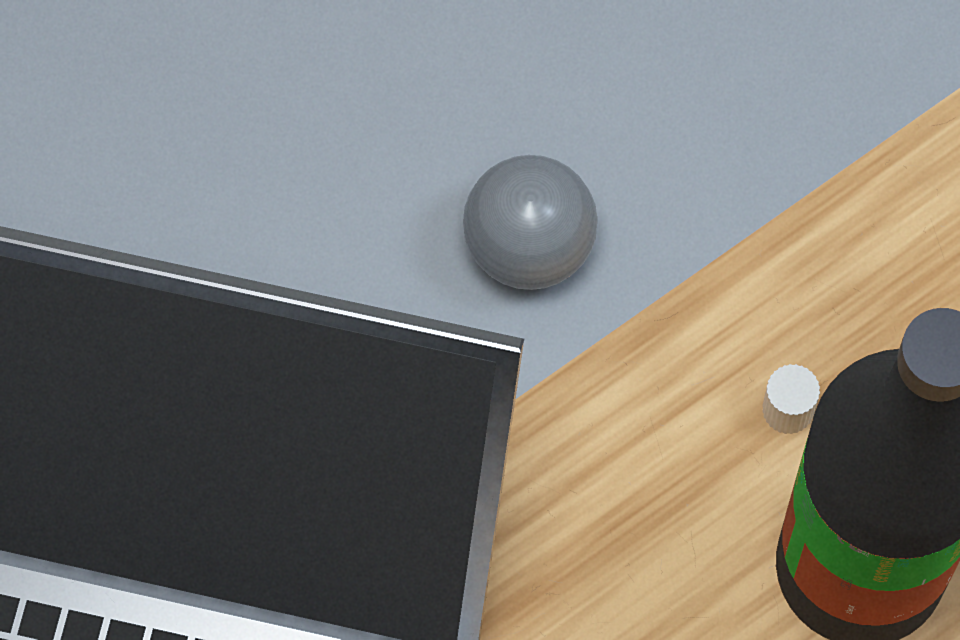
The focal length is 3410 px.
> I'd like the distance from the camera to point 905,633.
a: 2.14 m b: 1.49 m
b
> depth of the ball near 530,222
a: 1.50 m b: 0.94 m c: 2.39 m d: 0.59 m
a
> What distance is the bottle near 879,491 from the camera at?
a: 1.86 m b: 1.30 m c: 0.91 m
b
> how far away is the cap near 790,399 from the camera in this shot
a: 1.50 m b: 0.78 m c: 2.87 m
a
